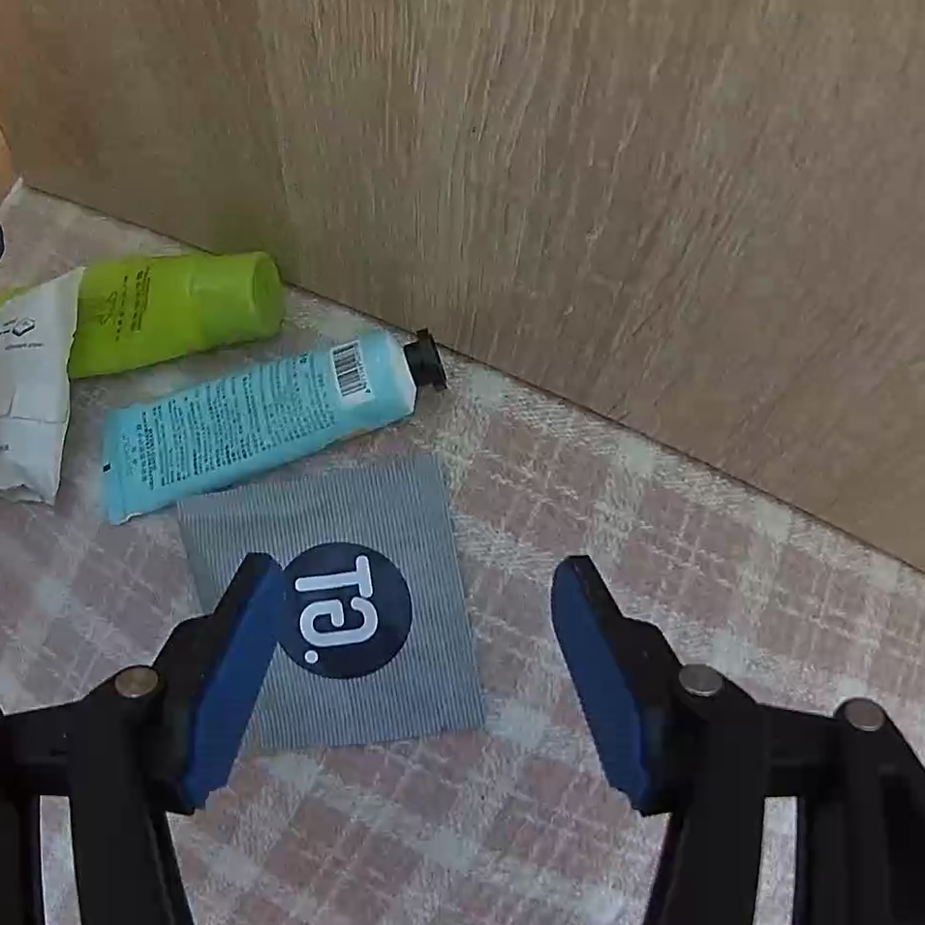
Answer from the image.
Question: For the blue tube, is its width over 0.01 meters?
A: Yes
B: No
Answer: A

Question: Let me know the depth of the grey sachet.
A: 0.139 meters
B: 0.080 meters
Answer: A

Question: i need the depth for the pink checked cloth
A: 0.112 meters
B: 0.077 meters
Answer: A

